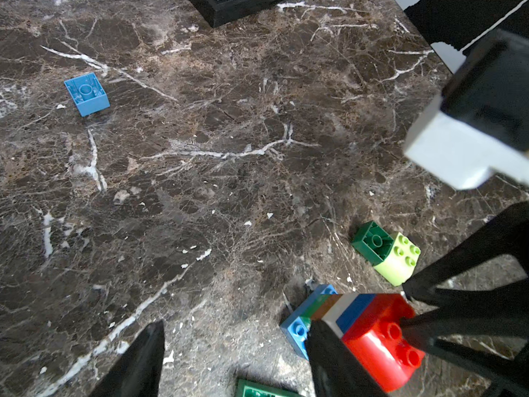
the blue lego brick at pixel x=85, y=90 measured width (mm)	32
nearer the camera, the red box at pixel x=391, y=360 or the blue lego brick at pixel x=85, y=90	red box
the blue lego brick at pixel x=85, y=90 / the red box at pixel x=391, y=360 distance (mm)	347
